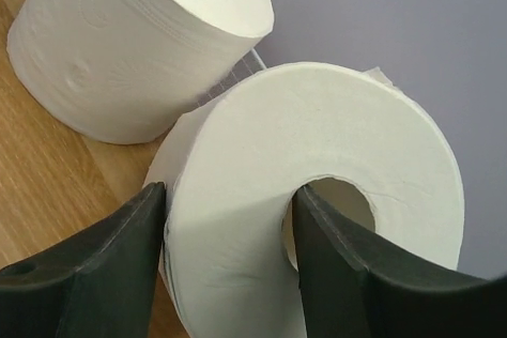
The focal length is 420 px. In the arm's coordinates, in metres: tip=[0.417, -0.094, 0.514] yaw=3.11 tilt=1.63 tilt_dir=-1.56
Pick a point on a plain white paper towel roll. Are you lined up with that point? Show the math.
Plain white paper towel roll: at (144, 6)
Spot straight below the gripper: (228, 191)
Offset right in the picture ~ -0.049 m
Offset up in the picture ~ 0.070 m
Picture right, in the arm's axes = (cos(yaw), sin(yaw)) = (cos(3.11), sin(3.11)) = (-1.000, 0.032)
Picture up, in the arm's axes = (-sin(yaw), cos(yaw)) = (-0.032, -1.000)
Move = offset right * picture right + offset up * picture up = -0.049 * (-1.000, 0.032) + 0.070 * (-0.032, -1.000) = (0.047, -0.072) m
New position = tip + move = (0.417, -0.094) + (0.047, -0.072) = (0.464, -0.166) m
Distance to move = sqrt(0.047**2 + (-0.072)**2) = 0.086 m
Lined up (within 0.02 m)? 0.086 >= 0.02, so no
